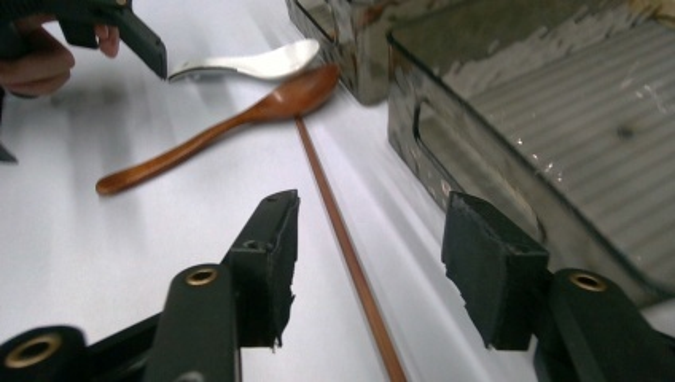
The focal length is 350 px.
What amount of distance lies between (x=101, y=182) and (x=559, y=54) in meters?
0.338

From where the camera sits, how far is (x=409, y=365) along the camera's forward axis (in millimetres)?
157

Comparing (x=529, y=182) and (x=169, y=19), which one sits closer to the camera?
(x=529, y=182)

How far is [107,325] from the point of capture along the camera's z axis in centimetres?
18.3

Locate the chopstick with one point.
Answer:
(338,231)

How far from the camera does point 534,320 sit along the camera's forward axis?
72 millimetres

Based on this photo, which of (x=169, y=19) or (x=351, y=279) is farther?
(x=169, y=19)

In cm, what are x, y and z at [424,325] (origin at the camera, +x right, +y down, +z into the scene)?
(4.2, 6.4, 16.5)

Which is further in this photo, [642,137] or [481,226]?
[642,137]

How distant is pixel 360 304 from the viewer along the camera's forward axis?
17.4 cm

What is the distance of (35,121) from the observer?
28.4 centimetres

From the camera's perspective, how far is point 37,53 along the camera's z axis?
0.753 ft

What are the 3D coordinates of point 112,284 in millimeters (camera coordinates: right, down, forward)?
(-128, 53, 196)

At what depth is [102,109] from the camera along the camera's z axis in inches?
11.18

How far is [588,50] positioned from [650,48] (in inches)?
1.59

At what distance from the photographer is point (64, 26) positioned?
0.210m

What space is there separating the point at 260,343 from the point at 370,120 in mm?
192

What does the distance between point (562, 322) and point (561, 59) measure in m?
0.264
